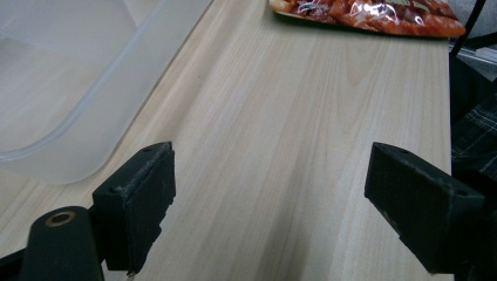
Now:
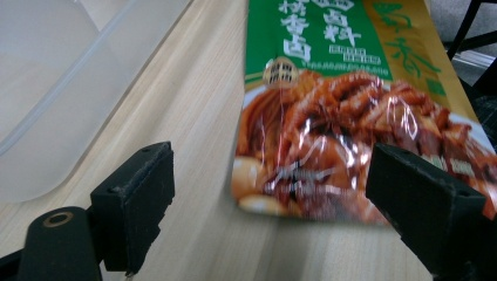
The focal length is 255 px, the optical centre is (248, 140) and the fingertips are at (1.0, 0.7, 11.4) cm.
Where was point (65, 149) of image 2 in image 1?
[104, 135]
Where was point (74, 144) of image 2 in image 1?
[112, 131]
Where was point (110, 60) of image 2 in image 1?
[145, 53]
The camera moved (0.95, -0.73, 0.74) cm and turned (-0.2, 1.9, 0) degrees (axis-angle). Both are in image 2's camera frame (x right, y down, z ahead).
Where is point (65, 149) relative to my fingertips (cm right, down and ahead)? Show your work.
Match in image 1: (104, 135)
Lens distortion: small
Corrected for the turn = (104, 135) rotated by (0.2, -1.9, 0) degrees = (93, 134)
Parallax in x = 93 - 65 = 28 px
Pixels from centre = 93 - 248 = -155 px
Depth = (focal length × move right - pixels from centre × move ahead) / parallax = (255 × 0.95 - (-155) × 0.74) / 28 = (242.25 - (-114.7)) / 28 = 356.95 / 28 = 12.7 cm
Right of the camera = (x - centre x) × depth / focal length = (65 - 248) × 12.7 / 255 = -9.1 cm
Down from the camera = (y - centre y) × depth / focal length = (149 - 140) × 12.7 / 255 = 0.4 cm
Offset = (right, down, depth) - fingertips = (-9.1, 0.4, 12.7) - (1.0, 0.7, 11.4) = (-10.1, -0.3, 1.3) cm
Would closing now pinch that exact spot? no
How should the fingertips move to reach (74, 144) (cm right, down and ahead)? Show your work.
Match in image 1: (112, 131)
Lens distortion: small
Corrected for the turn = (112, 131) rotated by (0.2, -1.9, 0) degrees = (101, 130)
Parallax in x = 101 - 74 = 27 px
Pixels from centre = 101 - 248 = -147 px
Depth = (focal length × move right - pixels from centre × move ahead) / parallax = (255 × 0.95 - (-147) × 0.74) / 27 = (242.25 - (-108.78)) / 27 = 351.03 / 27 = 13.0 cm
Right of the camera = (x - centre x) × depth / focal length = (74 - 248) × 13.0 / 255 = -8.9 cm
Down from the camera = (y - centre y) × depth / focal length = (144 - 140) × 13.0 / 255 = 0.2 cm
Offset = (right, down, depth) - fingertips = (-8.9, 0.2, 13.0) - (1.0, 0.7, 11.4) = (-9.9, -0.5, 1.6) cm
Would closing now pinch that exact spot? no
